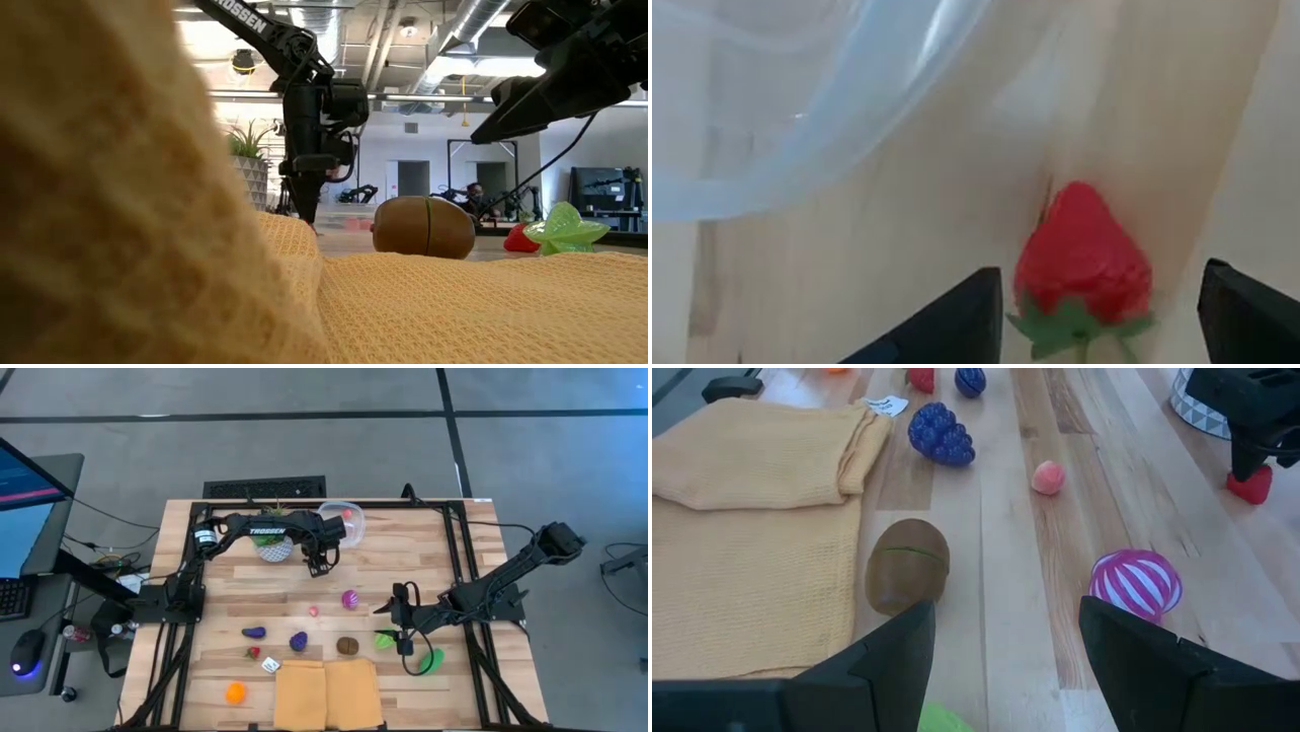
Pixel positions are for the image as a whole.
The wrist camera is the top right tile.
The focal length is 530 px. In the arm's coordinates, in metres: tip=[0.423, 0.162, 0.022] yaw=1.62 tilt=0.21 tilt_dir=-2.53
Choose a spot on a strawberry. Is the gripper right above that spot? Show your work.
Strawberry: pixel (1082, 271)
Spot straight below the gripper: (1097, 286)
Error right in the image ≈ -0.004 m
Error up in the image ≈ 0.003 m
Image right, in the arm's axes = (cos(yaw), sin(yaw)) = (cos(1.62), sin(1.62)) = (-0.049, 0.999)
Image up, in the arm's axes = (-sin(yaw), cos(yaw)) = (-0.999, -0.049)
Move = error right * image right + error up * image up = -0.004 * (-0.049, 0.999) + 0.003 * (-0.999, -0.049) = (-0.003, -0.004) m
Goal = tip + move = (0.423, 0.162) + (-0.003, -0.004) = (0.420, 0.158) m
Distance to move = sqrt((-0.003)^2 + (-0.004)^2) = 0.005 m
Lined up (within 0.02 m)? 0.005 < 0.02, so yes
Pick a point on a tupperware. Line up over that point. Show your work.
Tupperware: pixel (767, 44)
Spot straight below the gripper: (1097, 286)
Error right in the image ≈ -0.081 m
Error up in the image ≈ 0.052 m
Image right, in the arm's axes = (cos(yaw), sin(yaw)) = (cos(1.62), sin(1.62)) = (-0.049, 0.999)
Image up, in the arm's axes = (-sin(yaw), cos(yaw)) = (-0.999, -0.049)
Move = error right * image right + error up * image up = -0.081 * (-0.049, 0.999) + 0.052 * (-0.999, -0.049) = (-0.048, -0.083) m
Goal = tip + move = (0.423, 0.162) + (-0.048, -0.083) = (0.375, 0.079) m
Distance to move = sqrt((-0.048)^2 + (-0.083)^2) = 0.096 m
Lined up before the move (within 0.02 m)? 0.096 >= 0.02, so no
